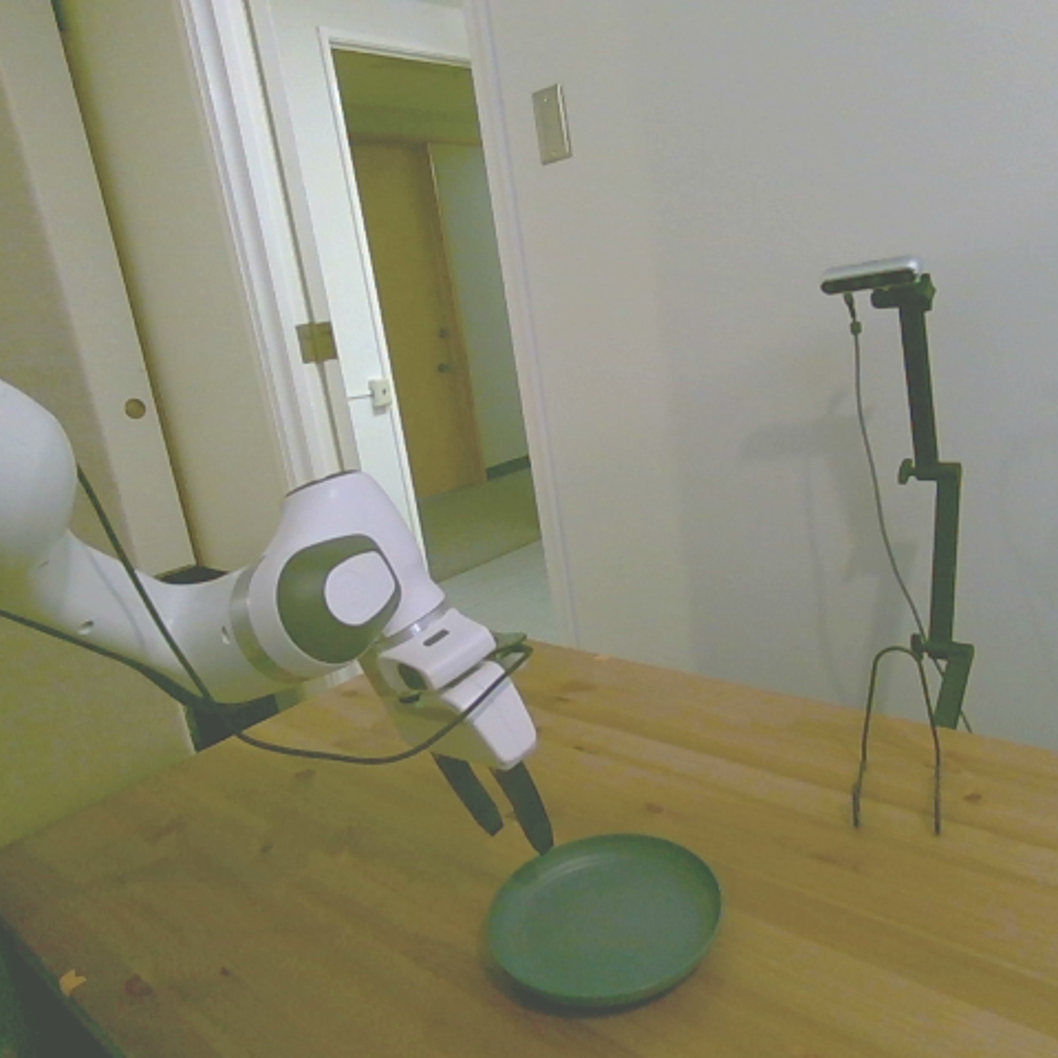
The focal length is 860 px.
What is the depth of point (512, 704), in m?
0.655
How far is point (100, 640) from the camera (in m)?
0.575
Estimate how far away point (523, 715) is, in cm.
65.8
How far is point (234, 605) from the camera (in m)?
0.594
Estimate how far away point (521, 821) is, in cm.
70.1
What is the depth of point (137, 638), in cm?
59.3
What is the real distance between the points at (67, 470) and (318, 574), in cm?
16.7
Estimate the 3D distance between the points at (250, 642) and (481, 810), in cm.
29.5
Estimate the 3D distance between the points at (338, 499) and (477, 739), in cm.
21.3
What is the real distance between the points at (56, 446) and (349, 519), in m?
0.221
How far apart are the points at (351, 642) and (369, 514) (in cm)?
11.4
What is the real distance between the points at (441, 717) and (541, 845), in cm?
13.6
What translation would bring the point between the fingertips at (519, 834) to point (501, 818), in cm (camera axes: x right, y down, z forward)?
-1.9, -0.1, 3.6
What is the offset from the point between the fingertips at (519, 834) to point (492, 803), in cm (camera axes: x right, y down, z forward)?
-2.7, -1.7, 3.2
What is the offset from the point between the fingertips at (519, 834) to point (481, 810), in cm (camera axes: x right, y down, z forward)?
-3.6, -1.3, 2.5
